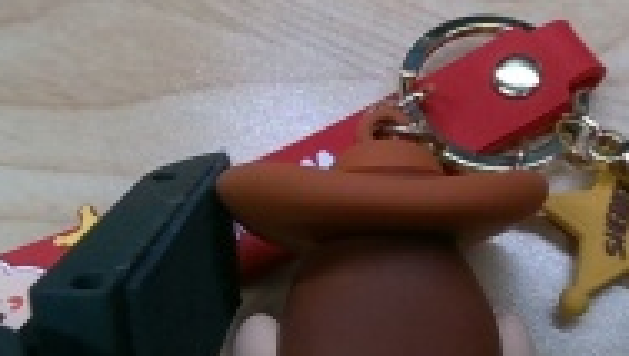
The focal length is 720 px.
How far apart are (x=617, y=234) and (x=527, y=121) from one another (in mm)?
22

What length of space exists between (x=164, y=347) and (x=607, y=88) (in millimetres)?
82

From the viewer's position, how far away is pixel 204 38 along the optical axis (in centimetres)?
13.2

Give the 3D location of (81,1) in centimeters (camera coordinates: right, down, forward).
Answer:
(-4.2, -3.2, 14.0)

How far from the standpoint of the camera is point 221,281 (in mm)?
89

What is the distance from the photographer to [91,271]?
2.69 inches

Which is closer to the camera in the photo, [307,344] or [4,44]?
[307,344]

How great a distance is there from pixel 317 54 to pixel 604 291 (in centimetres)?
6.2

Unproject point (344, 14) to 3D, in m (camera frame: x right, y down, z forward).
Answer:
(0.006, -0.029, 0.130)

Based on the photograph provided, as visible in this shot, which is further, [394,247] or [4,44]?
[4,44]

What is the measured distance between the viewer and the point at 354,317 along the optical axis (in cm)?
7.9

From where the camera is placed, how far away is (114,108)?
0.128 meters

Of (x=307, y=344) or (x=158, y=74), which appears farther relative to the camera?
(x=158, y=74)

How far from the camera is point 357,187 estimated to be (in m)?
0.072

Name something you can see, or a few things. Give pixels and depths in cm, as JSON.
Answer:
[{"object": "yellow star", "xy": [610, 231], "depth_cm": 10.0}, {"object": "cowboy keychain", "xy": [384, 344], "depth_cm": 7.7}]

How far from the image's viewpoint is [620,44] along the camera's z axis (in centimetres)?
11.9

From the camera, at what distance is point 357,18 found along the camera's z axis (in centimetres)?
12.9
